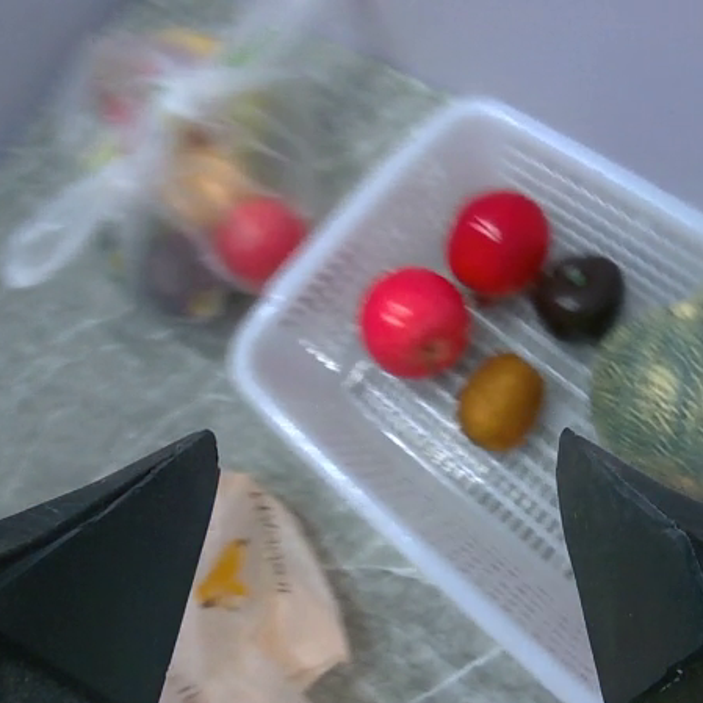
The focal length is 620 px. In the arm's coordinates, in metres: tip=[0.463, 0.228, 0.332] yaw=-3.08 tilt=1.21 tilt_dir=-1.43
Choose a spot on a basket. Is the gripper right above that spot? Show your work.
Basket: pixel (467, 512)
Spot straight below the gripper: (496, 535)
Offset right in the image ≈ -0.020 m
Offset up in the image ≈ 0.016 m
Image right, in the arm's axes = (cos(yaw), sin(yaw)) = (cos(-3.08), sin(-3.08)) = (-0.998, -0.062)
Image up, in the arm's axes = (-sin(yaw), cos(yaw)) = (0.062, -0.998)
Move = offset right × image right + offset up × image up = -0.020 × (-0.998, -0.062) + 0.016 × (0.062, -0.998) = (0.021, -0.015) m
Target = tip + move = (0.463, 0.228) + (0.021, -0.015) = (0.484, 0.213) m
Distance to move = √(0.021² + (-0.015)²) = 0.026 m
Lined up (within 0.02 m)? 0.026 ≥ 0.02, so no
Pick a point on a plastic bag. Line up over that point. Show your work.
Plastic bag: pixel (185, 126)
Spot straight below the gripper: (496, 535)
Offset right in the image ≈ -0.204 m
Offset up in the image ≈ 0.288 m
Image right, in the arm's axes = (cos(yaw), sin(yaw)) = (cos(-3.08), sin(-3.08)) = (-0.998, -0.062)
Image up, in the arm's axes = (-sin(yaw), cos(yaw)) = (0.062, -0.998)
Move = offset right × image right + offset up × image up = -0.204 × (-0.998, -0.062) + 0.288 × (0.062, -0.998) = (0.221, -0.275) m
Target = tip + move = (0.463, 0.228) + (0.221, -0.275) = (0.684, -0.047) m
Distance to move = √(0.221² + (-0.275)²) = 0.353 m
Lined up before moving (within 0.02 m)? 0.353 ≥ 0.02, so no
